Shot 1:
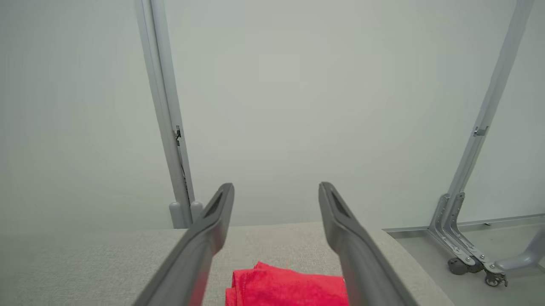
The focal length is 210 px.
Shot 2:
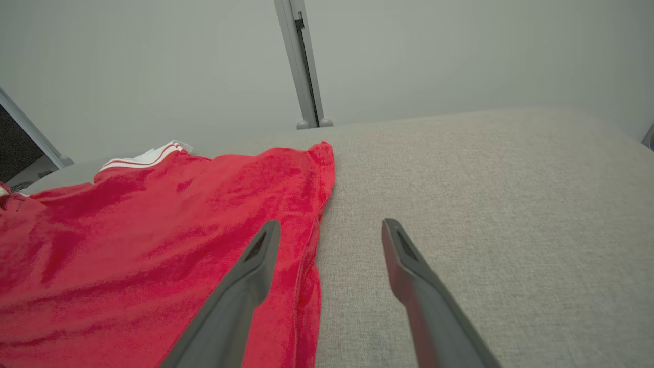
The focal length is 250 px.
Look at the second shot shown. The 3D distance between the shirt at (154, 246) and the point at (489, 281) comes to 28cm.
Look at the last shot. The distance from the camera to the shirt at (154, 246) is 23cm.
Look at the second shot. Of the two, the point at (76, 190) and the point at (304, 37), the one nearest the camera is the point at (76, 190).
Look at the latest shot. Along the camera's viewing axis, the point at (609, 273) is 17cm out.
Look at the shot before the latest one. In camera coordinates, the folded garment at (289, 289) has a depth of 24cm.
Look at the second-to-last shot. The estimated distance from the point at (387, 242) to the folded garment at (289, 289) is 25cm.
